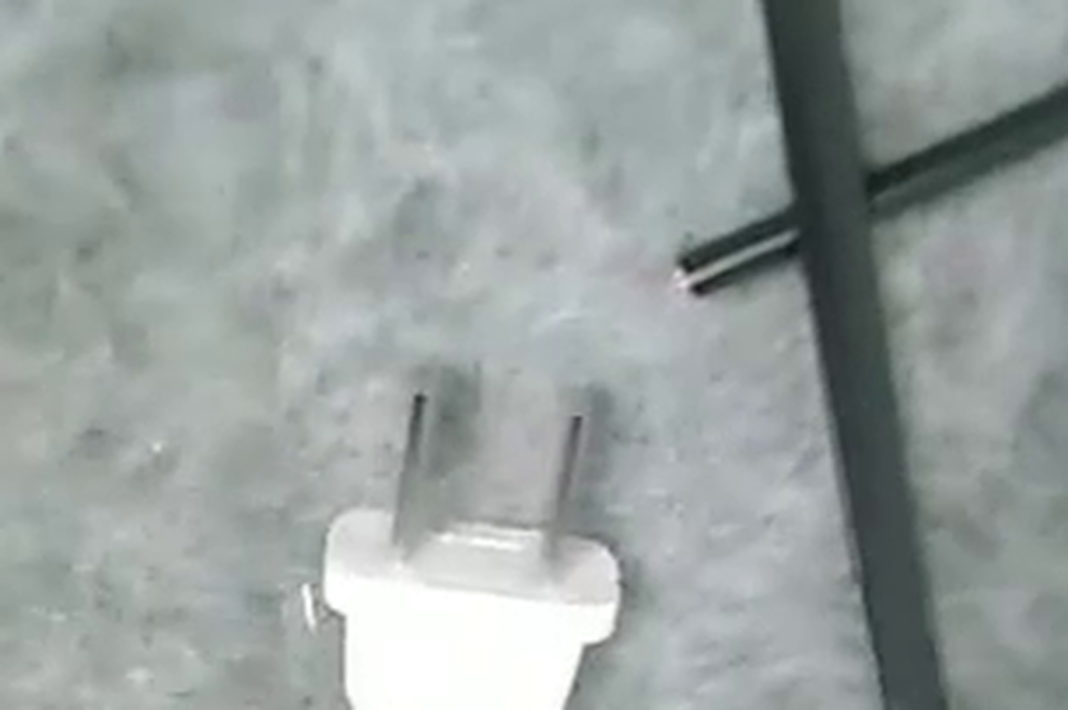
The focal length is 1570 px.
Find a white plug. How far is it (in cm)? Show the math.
Position in the image: (474, 620)
Edge pixels: (344, 677), (604, 637)
Span in pixels = sqrt((604 - 344)^2 + (677 - 637)^2) = 263 px
Physical span: about 2.3 cm
Distance from the camera = focal length * physical span / span in pixels = 1570 * 2.3 / 263 = 13.7 cm
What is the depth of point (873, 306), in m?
0.13
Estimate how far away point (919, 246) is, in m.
0.13
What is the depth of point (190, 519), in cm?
13.8
